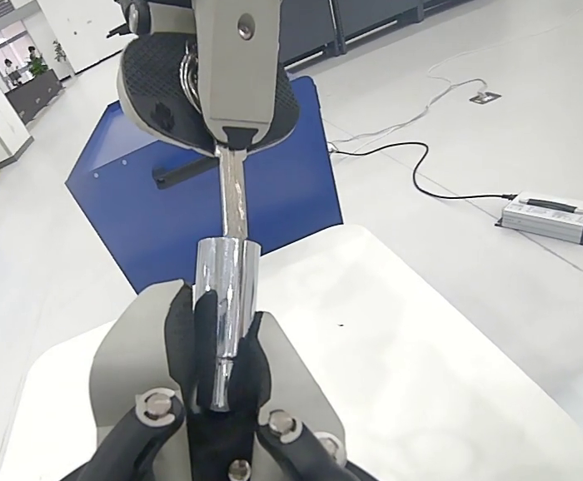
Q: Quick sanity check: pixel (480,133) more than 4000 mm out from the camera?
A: no
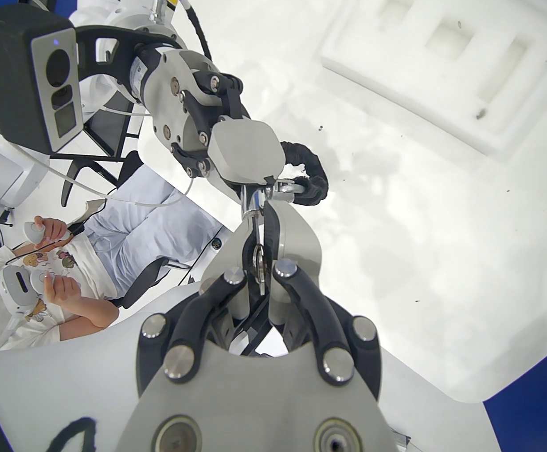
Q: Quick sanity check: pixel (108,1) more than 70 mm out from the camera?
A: yes
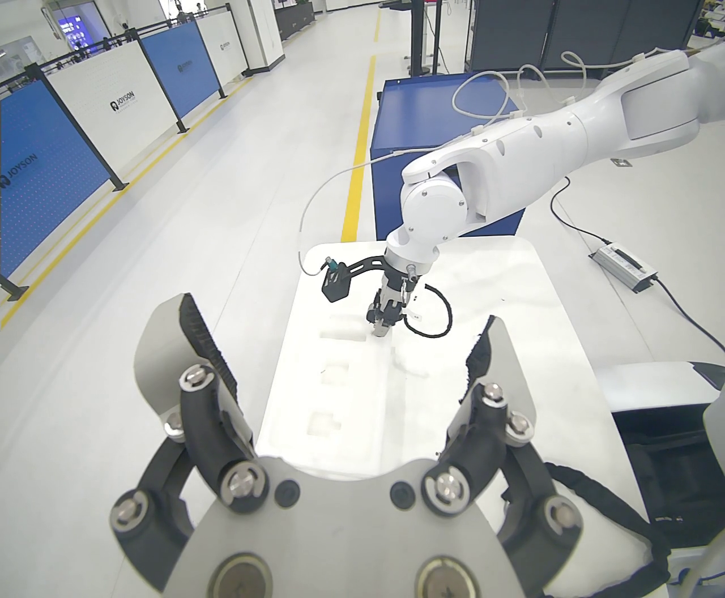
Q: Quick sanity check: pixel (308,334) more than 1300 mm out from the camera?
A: no
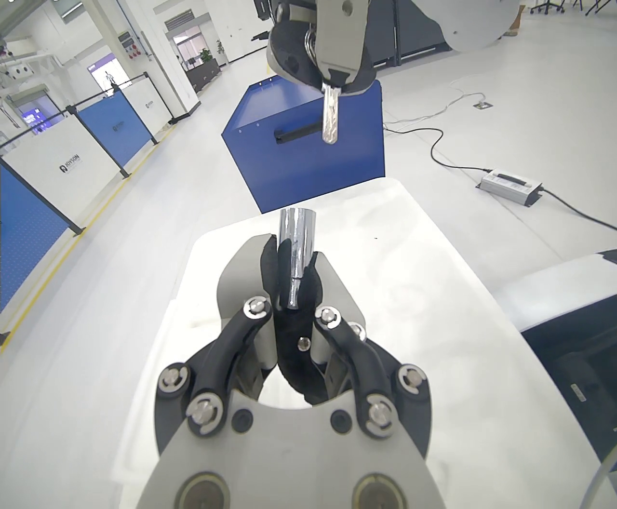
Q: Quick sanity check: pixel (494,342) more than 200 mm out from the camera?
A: yes
